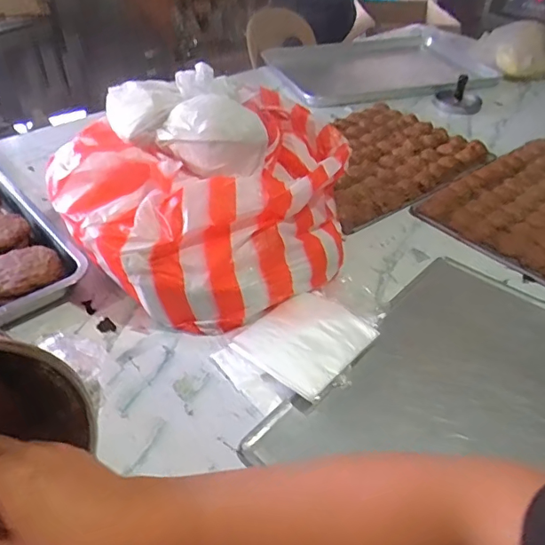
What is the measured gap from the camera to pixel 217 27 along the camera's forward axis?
2198mm

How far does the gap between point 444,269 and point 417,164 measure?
0.29 m

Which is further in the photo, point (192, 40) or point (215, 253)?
point (192, 40)

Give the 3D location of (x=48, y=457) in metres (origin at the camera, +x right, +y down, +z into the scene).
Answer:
(-0.146, 0.121, 0.324)

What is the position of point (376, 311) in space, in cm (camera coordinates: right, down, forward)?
(13.9, 5.3, 66.4)

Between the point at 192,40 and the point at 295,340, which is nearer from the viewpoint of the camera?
the point at 295,340

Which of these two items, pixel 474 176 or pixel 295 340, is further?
pixel 474 176

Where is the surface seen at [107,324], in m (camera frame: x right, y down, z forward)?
(-0.219, 0.069, 0.661)

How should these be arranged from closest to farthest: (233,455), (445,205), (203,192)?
(233,455) → (203,192) → (445,205)

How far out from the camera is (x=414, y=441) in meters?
0.55

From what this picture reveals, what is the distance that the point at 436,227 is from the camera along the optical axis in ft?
2.76

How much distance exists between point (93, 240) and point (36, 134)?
542 millimetres

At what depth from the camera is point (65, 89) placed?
245.8 centimetres

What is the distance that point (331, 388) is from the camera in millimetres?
568

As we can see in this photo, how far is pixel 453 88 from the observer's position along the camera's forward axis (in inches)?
46.36

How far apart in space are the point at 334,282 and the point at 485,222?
0.30 metres

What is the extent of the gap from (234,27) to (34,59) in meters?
0.99

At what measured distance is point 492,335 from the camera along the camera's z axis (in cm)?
64.7

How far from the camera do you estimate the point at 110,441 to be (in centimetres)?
53.4

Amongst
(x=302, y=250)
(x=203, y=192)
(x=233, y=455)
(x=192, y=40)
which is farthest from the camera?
(x=192, y=40)

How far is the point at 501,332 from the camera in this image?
2.128 feet

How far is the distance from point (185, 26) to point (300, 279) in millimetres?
1831

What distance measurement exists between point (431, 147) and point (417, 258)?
1.174ft
